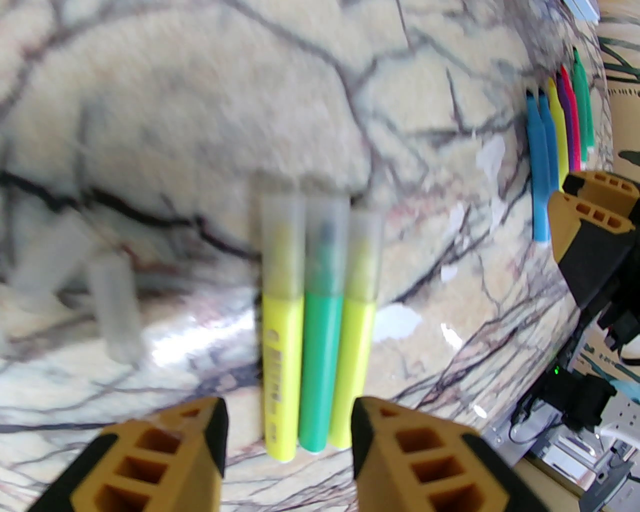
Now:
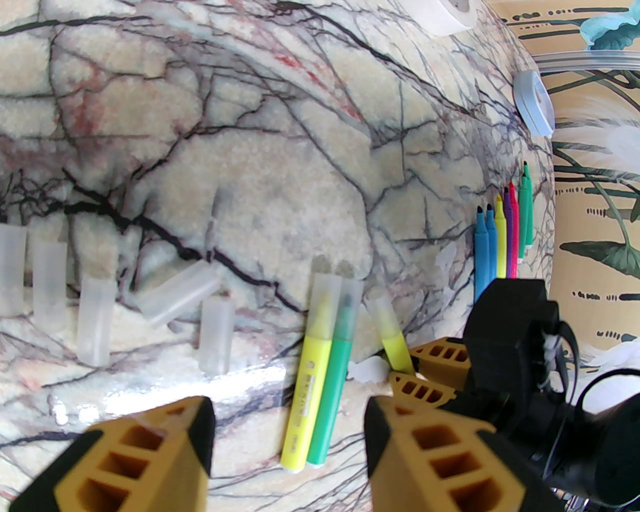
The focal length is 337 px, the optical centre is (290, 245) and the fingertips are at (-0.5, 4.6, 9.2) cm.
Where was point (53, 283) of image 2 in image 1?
out of view
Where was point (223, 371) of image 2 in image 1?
[139, 353]
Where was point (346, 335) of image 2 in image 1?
[330, 286]
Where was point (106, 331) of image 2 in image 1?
out of view
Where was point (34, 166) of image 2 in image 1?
out of view
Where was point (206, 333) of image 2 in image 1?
[101, 306]
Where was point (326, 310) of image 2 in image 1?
[287, 253]
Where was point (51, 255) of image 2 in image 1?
out of view
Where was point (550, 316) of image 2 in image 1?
out of view
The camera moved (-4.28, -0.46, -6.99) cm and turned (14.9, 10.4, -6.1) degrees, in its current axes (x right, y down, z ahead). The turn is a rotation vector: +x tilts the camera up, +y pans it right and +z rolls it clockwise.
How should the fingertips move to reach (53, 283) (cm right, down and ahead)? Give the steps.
In image 1: out of view, so can't triangulate
Depth ≈ 10.7 cm
Right of the camera ≈ -9.5 cm
Down from the camera ≈ 1.5 cm
Offset = (right, down, depth) − fingertips = (-9.5, 1.5, 10.7) − (-0.5, 4.6, 9.2) = (-9.0, -3.1, 1.5) cm
Would the fingertips close on that exact spot? no
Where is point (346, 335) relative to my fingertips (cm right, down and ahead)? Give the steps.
In image 1: (330, 286)
Lens distortion: small
Without the rotation = (330, 286) rotated by (-14.9, -10.4, 6.1) degrees = (259, 381)
Disparity in x = 259 − 346 = -87 px
Pixels from centre = 259 − 290 = -31 px
Depth = (focal length × move right − pixels from centre × move ahead) / disparity = (337 × (-4.28) − (-31) × (-6.99)) / (-87) = (-1442.36 − 216.69) / (-87) = -1659.05 / (-87) = 19.1 cm
Right of the camera ≈ 3.3 cm
Down from the camera ≈ 5.3 cm
Offset = (right, down, depth) − fingertips = (3.3, 5.3, 19.1) − (-0.5, 4.6, 9.2) = (3.8, 0.7, 9.9) cm
Would the fingertips close on that exact spot? no
